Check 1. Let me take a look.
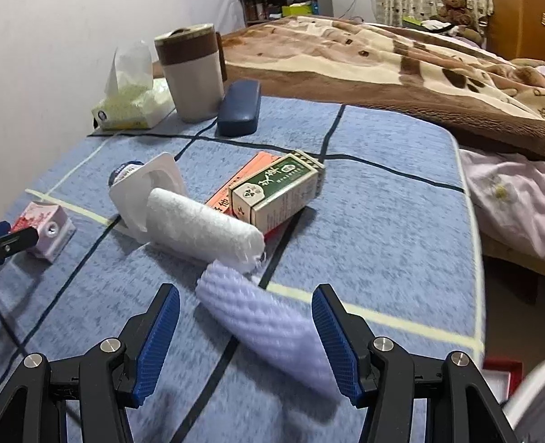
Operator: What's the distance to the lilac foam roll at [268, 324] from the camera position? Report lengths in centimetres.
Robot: 13.9 cm
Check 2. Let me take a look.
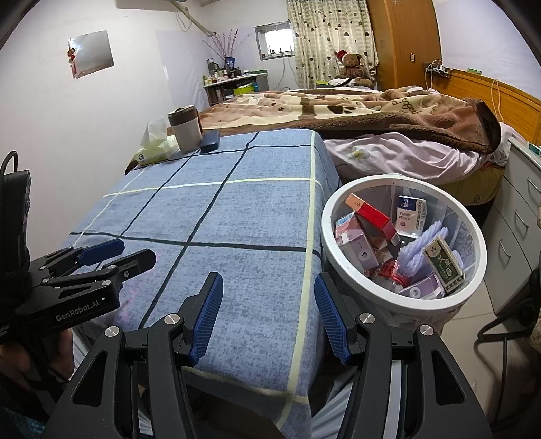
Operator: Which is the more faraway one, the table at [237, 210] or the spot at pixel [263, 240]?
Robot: The table at [237, 210]
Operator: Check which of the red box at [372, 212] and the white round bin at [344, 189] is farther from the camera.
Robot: The white round bin
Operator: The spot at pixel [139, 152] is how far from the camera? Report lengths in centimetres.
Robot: 56.8 cm
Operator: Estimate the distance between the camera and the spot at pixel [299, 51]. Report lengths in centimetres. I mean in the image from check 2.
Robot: 201.5 cm
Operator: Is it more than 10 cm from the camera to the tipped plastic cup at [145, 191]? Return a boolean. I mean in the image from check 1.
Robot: True
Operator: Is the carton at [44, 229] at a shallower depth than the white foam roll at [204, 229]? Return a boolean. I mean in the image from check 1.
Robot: False
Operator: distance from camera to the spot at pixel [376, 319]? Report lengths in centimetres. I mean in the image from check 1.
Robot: 16.2 cm
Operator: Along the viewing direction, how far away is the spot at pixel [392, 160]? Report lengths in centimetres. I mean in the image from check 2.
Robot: 57.9 cm
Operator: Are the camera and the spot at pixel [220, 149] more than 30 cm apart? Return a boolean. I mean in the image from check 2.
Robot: True
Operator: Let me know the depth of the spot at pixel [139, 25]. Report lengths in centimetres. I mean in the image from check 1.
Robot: 116.9 cm
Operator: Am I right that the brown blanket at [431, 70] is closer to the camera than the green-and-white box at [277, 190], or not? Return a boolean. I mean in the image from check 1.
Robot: False
